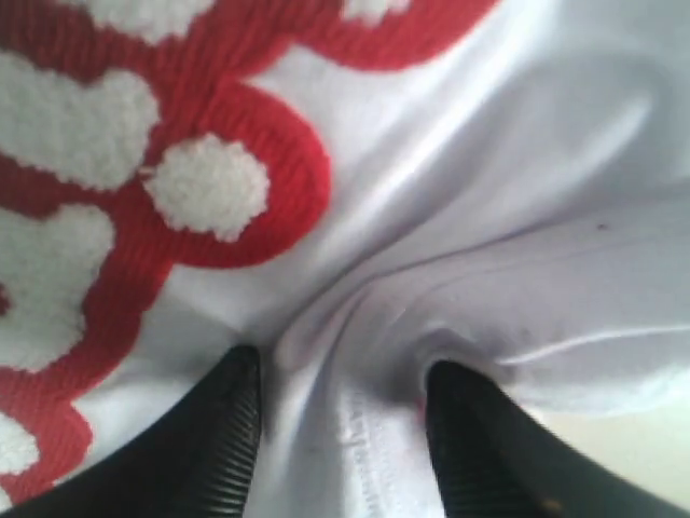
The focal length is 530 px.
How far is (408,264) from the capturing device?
4.33 inches

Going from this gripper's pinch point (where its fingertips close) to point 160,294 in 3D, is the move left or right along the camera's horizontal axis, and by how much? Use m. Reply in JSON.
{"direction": "left", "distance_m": 0.036}

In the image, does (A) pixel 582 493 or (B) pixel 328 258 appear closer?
(A) pixel 582 493

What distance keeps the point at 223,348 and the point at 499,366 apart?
0.192 feet

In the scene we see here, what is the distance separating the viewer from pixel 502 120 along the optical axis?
3.80 inches

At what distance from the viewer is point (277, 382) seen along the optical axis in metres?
0.118

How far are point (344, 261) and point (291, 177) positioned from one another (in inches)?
0.88

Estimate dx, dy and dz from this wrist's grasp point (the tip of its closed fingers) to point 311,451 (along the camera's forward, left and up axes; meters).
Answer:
(0.002, 0.007, -0.017)

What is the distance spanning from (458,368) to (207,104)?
0.067m

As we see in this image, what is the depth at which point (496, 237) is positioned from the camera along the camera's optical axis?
108 millimetres

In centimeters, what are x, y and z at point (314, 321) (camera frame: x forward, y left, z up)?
(11.4, 0.6, -1.8)

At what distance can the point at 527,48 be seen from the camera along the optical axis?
3.56 inches

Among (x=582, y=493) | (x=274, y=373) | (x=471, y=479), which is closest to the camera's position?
(x=582, y=493)

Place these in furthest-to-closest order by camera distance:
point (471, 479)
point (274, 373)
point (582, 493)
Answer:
point (274, 373), point (471, 479), point (582, 493)

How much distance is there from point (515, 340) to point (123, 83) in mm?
85

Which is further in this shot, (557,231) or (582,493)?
(557,231)

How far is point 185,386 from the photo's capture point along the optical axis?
0.121 m

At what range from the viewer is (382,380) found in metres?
0.115

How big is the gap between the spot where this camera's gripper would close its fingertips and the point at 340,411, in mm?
7

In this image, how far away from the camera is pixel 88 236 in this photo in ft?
0.321

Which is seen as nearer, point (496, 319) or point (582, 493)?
point (582, 493)

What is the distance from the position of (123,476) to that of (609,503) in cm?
6.0

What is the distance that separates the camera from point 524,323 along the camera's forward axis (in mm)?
106

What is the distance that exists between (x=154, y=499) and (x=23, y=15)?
67 millimetres

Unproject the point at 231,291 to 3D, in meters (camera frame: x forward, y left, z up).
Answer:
(0.110, 0.023, -0.011)

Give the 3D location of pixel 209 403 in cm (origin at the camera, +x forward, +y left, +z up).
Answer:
(9.0, 2.2, -2.8)
